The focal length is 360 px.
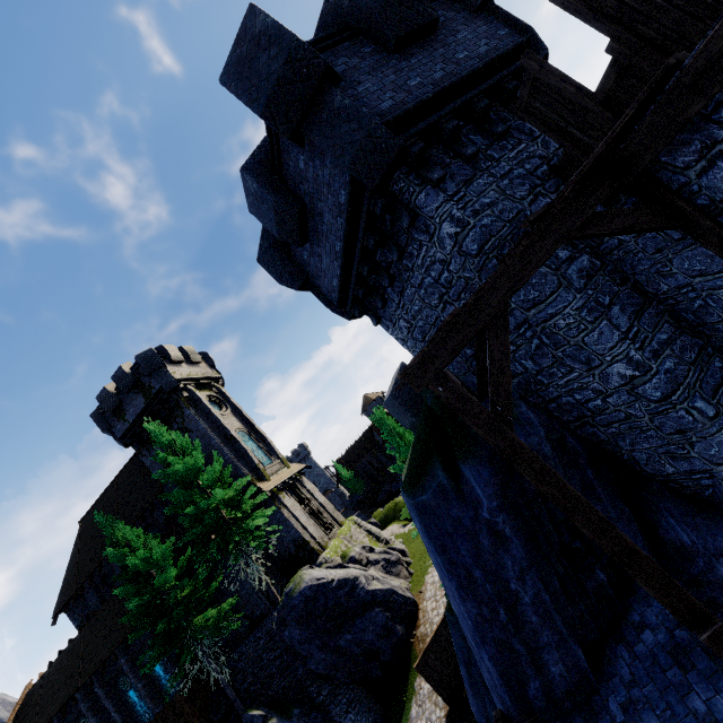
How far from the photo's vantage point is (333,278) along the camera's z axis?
9867 millimetres

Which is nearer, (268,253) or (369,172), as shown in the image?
(369,172)

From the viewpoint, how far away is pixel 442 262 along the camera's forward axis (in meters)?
7.13

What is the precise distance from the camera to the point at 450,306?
309 inches

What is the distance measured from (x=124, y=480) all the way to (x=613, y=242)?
3752cm

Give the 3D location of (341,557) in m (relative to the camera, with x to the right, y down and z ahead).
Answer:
(-1.33, 13.16, 24.27)

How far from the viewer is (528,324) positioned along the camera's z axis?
657cm

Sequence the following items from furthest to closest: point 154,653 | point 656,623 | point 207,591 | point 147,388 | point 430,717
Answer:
point 147,388 → point 207,591 → point 154,653 → point 430,717 → point 656,623

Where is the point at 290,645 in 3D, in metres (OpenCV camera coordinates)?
(-3.80, 15.29, 19.45)

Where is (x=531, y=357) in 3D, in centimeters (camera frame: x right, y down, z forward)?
(332, -8, 706)

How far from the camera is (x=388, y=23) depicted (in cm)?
677

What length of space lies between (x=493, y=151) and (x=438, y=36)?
9.32 feet

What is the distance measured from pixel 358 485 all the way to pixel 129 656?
42.9m

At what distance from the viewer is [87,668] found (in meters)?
25.4

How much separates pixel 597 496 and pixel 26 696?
45.2 m

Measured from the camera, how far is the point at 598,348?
5832mm

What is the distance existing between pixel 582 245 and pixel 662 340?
2.03m

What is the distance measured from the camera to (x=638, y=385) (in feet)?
18.8

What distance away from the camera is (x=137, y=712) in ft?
80.7

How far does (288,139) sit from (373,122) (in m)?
1.65

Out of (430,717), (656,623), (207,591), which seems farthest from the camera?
(207,591)

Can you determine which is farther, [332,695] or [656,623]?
[332,695]

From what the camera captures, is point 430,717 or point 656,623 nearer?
point 656,623
